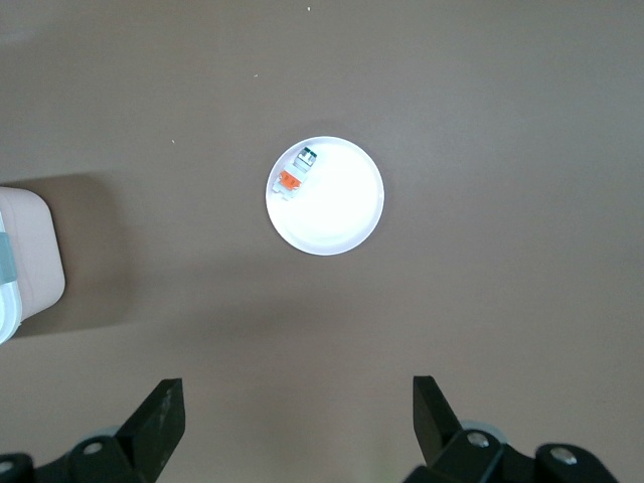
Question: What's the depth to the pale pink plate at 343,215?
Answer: The pale pink plate at 343,215 has a depth from the camera of 0.626 meters.

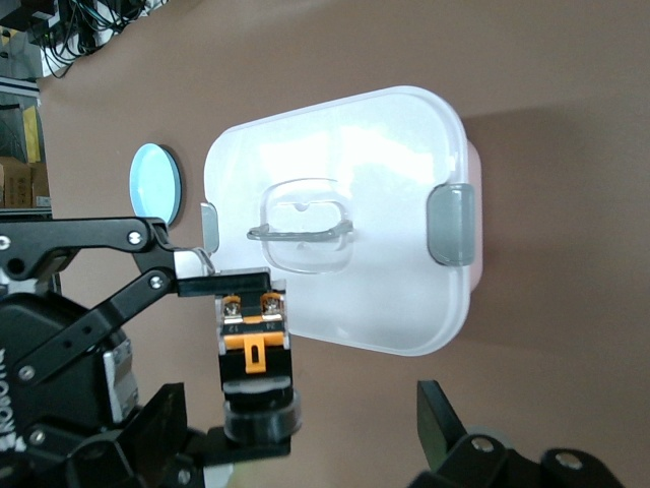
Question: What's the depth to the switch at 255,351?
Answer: The switch at 255,351 has a depth from the camera of 0.194 meters.

